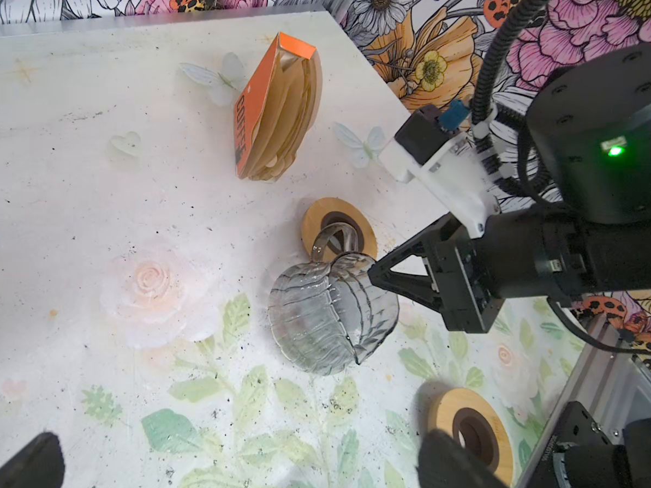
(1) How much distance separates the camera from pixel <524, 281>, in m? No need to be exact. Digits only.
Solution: 0.27
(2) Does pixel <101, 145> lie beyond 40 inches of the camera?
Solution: No.
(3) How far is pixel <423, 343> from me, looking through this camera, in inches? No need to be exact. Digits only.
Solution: 19
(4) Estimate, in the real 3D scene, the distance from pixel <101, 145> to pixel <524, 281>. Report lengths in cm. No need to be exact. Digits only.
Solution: 40
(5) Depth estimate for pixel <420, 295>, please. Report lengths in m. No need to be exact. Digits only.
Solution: 0.33
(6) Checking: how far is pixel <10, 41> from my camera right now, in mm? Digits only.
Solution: 353
